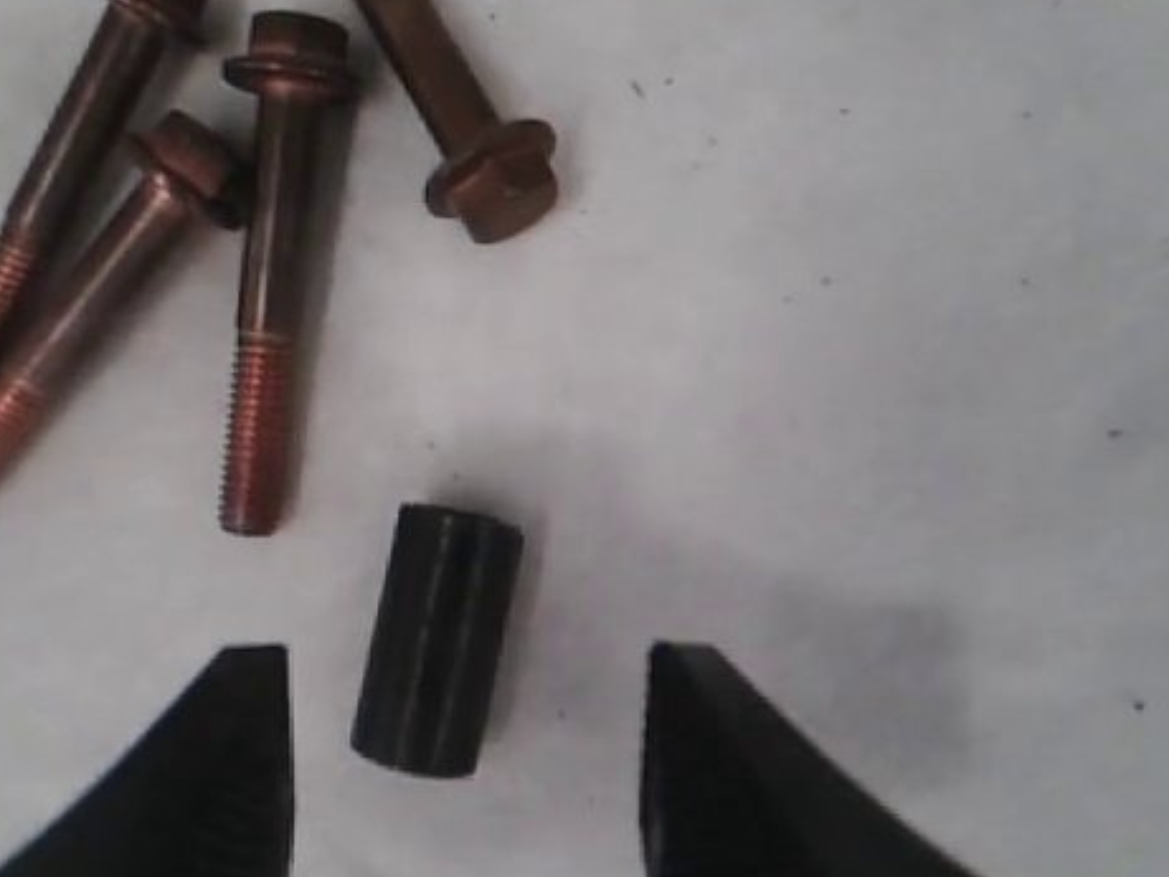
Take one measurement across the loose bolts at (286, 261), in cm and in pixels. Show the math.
Physical span ~ 6.6 cm
Edge pixels: (285, 505), (288, 14)
Apparent span = sqrt((288 - 285)**2 + (505 - 14)**2) = 491 px
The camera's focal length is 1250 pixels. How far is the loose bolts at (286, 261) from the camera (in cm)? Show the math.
Depth = focal length * physical span / apparent span = 1250 * 6.6 / 491 = 16.8 cm
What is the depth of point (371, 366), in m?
0.173
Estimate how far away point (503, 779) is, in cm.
16.7
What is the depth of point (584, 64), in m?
0.170
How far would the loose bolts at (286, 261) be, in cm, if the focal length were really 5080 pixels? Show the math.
Depth = focal length * physical span / apparent span = 5080 * 6.6 / 491 = 68.3 cm
